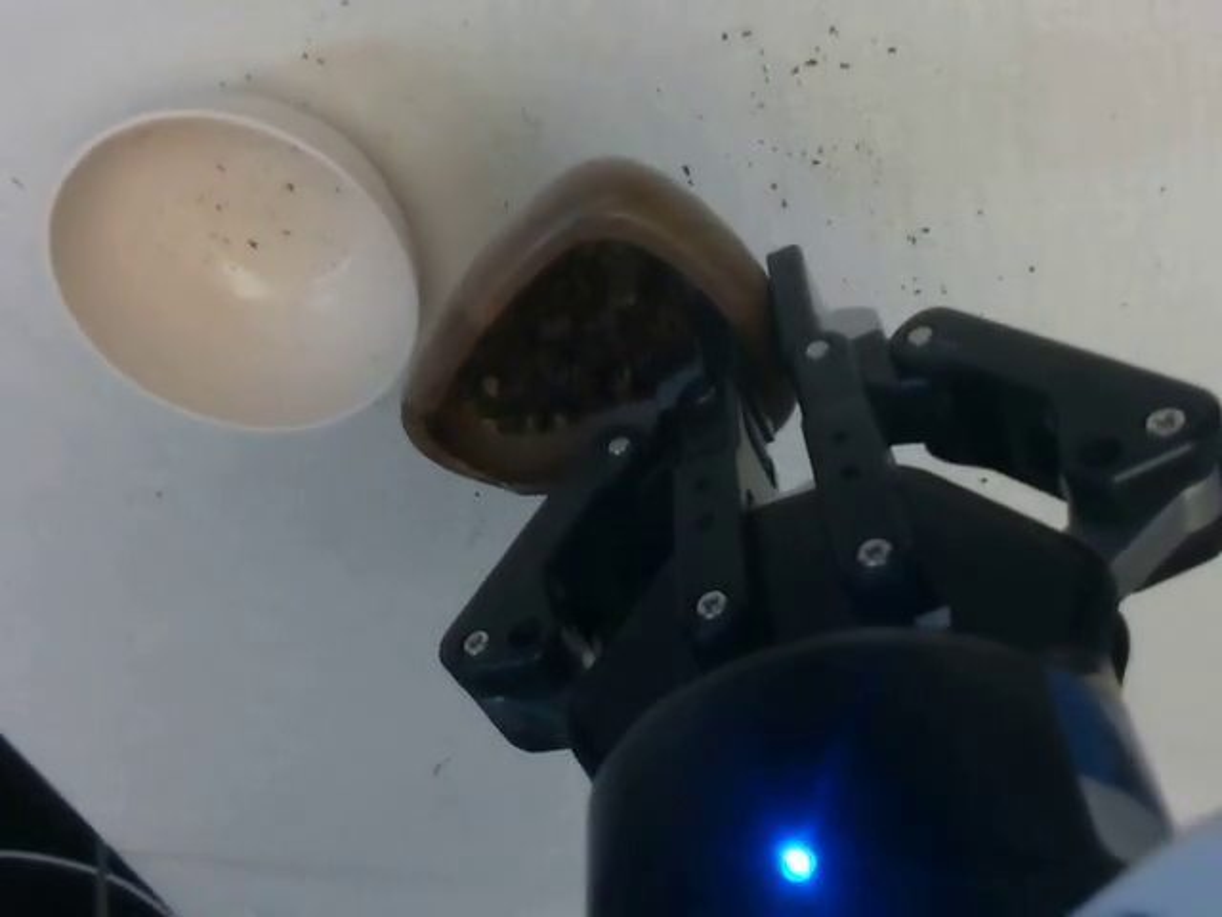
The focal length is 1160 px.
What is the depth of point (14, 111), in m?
0.404
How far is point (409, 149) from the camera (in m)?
0.406
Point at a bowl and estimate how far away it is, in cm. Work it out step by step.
Pixel: (230, 262)
Edges: (68, 310), (405, 226)
Size in pixels = √((405 - 68)² + (310 - 226)²) = 347 px
True size ≈ 11.9 cm
Depth = focal length × true size / size in pixels = 1160 × 11.9 / 347 = 39.8 cm
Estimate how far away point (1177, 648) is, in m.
0.558
